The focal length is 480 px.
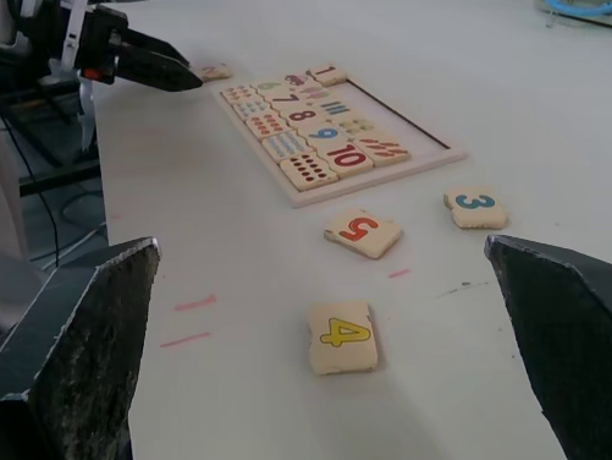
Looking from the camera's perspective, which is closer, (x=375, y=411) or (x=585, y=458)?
(x=585, y=458)

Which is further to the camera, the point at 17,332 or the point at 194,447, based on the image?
the point at 194,447

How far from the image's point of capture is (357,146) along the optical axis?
329 mm

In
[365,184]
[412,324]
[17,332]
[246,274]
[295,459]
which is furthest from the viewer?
[365,184]

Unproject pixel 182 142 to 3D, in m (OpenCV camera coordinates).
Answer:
(-0.095, -0.066, 0.359)

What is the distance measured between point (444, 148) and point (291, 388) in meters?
0.209

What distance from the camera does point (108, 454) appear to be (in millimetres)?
70

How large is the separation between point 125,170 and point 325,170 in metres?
0.142

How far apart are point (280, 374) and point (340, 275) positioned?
0.208 ft

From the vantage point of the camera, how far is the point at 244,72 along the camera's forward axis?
46.7 centimetres

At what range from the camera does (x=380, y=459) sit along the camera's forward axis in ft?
0.539

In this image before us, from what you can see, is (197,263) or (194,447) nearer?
(194,447)

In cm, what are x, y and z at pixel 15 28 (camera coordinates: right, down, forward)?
(-24.0, -16.6, 37.2)

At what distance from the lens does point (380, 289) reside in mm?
228

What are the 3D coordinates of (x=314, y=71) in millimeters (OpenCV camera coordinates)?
(7, -147, 443)

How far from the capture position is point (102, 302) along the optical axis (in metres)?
0.071

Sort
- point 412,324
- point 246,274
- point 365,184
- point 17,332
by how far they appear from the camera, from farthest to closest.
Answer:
point 365,184
point 246,274
point 412,324
point 17,332

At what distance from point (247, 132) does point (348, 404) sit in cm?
23.6

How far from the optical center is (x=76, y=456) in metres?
0.061

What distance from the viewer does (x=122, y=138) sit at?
0.370m

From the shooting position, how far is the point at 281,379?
7.49 inches

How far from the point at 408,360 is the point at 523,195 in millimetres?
141
